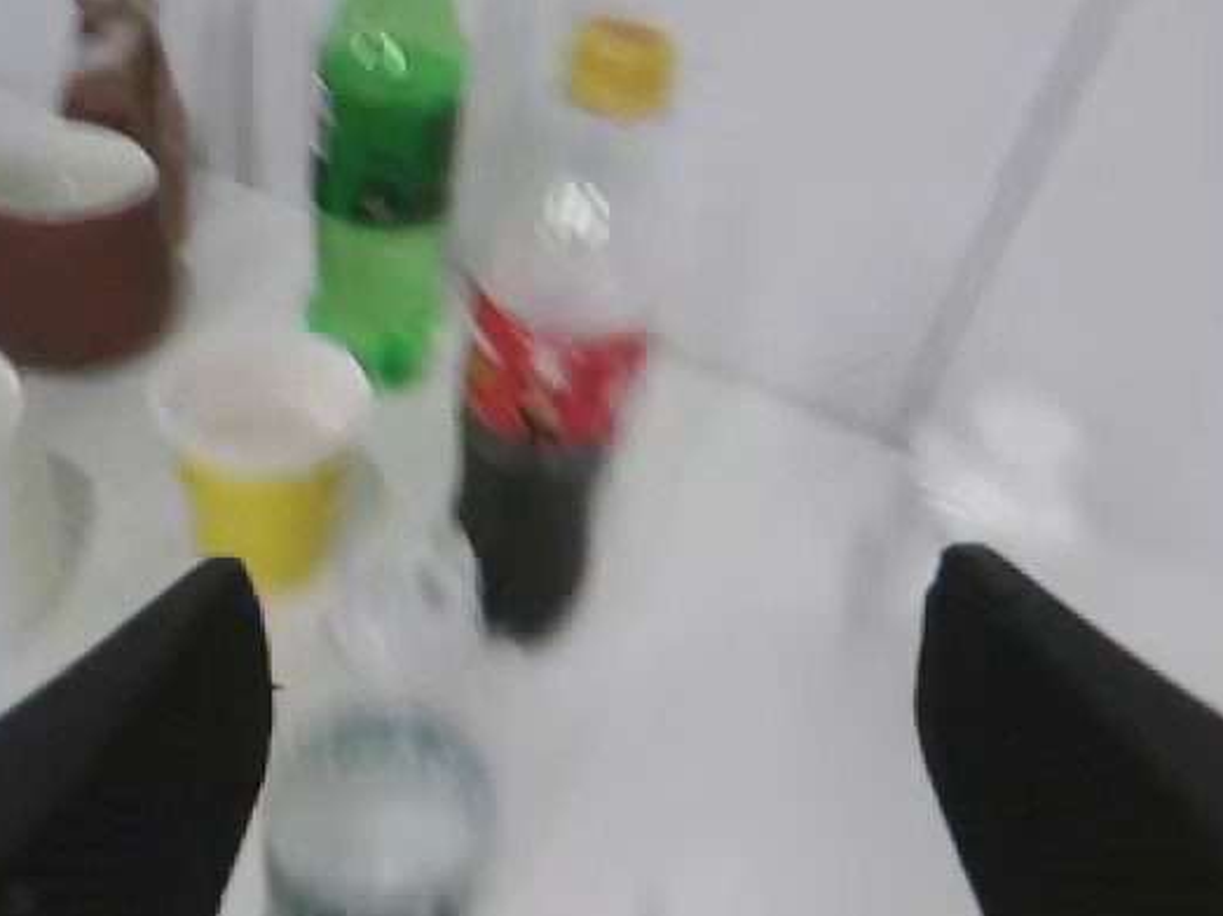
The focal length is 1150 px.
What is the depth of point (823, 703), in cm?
41.6
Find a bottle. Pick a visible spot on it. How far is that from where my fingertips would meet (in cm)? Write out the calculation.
Where the fingertips would meet: pixel (603, 643), depth ≈ 12.1 cm
Bottle: pixel (392, 59), depth ≈ 43.9 cm
Forward = object depth − fingertip depth = 43.9 − 12.1 = 31.8 cm
Right of the fingertips ≈ -8.3 cm
Down from the fingertips ≈ -15.6 cm
Total distance = √(forward² + right² + down²) = √(31.8² + (-8.3)² + (-15.6)²) = 36.4 cm
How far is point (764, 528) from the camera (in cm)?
47.4
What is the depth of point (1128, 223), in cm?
45.7
